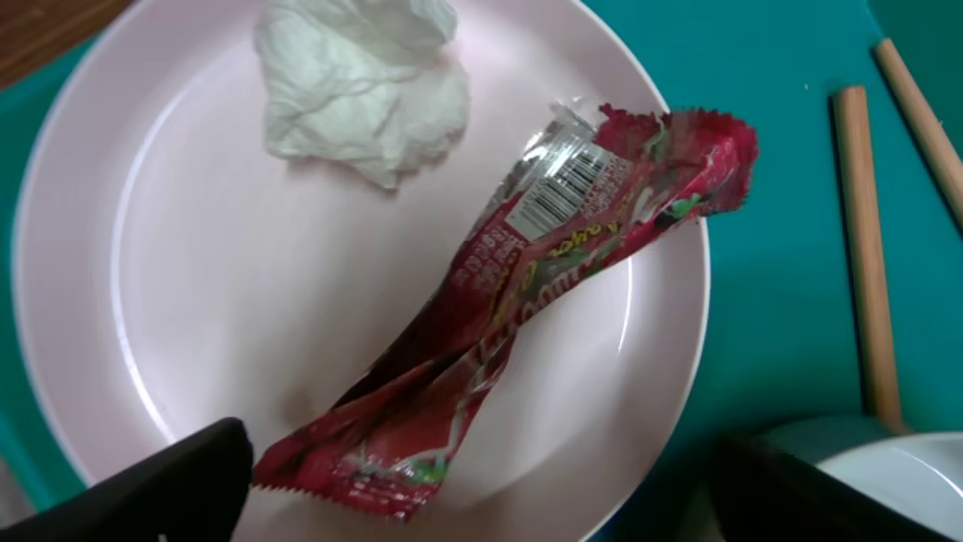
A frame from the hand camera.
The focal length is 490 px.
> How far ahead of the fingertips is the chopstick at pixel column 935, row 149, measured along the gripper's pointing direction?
About 7.5 centimeters.
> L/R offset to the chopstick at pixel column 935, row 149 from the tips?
Just about 13.5 centimeters to the right.
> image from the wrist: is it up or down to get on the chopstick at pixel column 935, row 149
Up, as the camera sees it.
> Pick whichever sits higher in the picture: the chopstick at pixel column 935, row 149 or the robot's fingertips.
The chopstick at pixel column 935, row 149 is higher in the picture.
